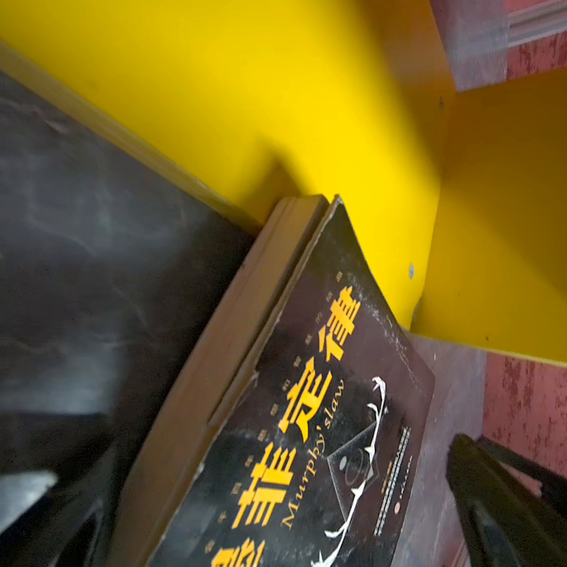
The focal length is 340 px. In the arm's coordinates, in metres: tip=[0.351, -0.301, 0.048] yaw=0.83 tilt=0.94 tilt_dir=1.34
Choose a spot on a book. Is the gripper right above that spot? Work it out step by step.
Book: pixel (303, 433)
Where the gripper would land: (259, 446)
Gap right in the image: about 0.023 m
Gap up in the image: about -0.006 m, after correcting for the viewing angle (in raw pixels, the point is above the landing spot)
Image right, in the arm's axes = (cos(yaw), sin(yaw)) = (cos(0.83), sin(0.83)) = (0.675, 0.738)
Image up, in the arm's axes = (-sin(yaw), cos(yaw)) = (-0.738, 0.675)
Move = gap right * image right + gap up * image up = 0.023 * (0.675, 0.738) + (-0.006) * (-0.738, 0.675) = (0.020, 0.013) m
Target = tip + move = (0.351, -0.301) + (0.020, 0.013) = (0.371, -0.288) m
Distance to move = sqrt(0.020^2 + 0.013^2) = 0.024 m
Lined up (within 0.02 m)? 0.024 >= 0.02, so no
